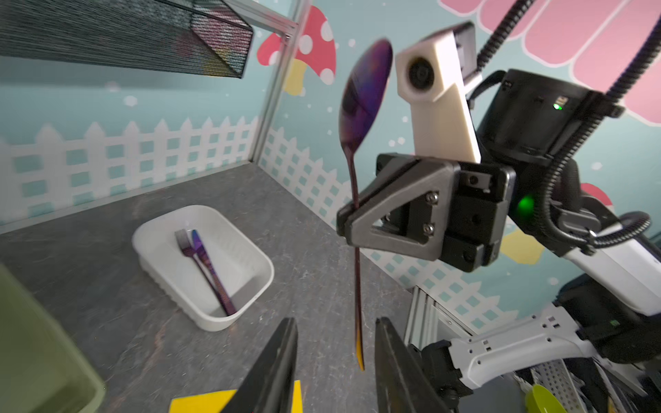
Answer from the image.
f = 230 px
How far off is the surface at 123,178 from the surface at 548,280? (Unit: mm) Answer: Approx. 1080 millimetres
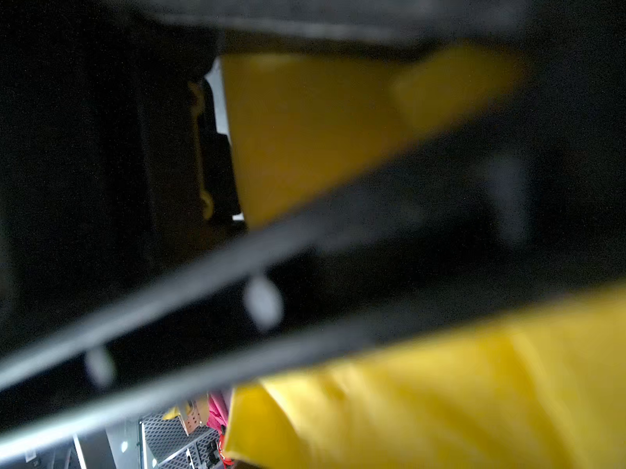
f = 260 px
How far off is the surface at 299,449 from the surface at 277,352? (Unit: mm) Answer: Approx. 61 millimetres
